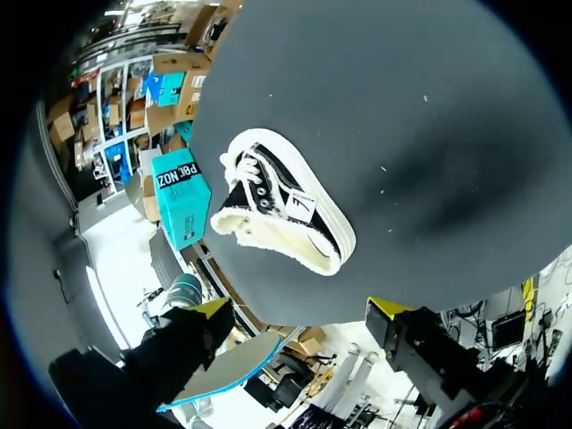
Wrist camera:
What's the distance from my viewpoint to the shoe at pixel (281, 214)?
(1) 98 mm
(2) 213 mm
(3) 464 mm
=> 2
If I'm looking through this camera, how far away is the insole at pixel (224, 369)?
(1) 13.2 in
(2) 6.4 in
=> 2
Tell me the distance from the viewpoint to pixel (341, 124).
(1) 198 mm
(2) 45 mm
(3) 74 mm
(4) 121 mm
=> 1
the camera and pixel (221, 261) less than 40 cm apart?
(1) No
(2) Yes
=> 1
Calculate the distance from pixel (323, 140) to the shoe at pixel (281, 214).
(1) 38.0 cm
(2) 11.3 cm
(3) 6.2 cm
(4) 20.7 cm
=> 2
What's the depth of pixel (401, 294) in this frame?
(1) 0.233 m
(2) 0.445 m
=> 1
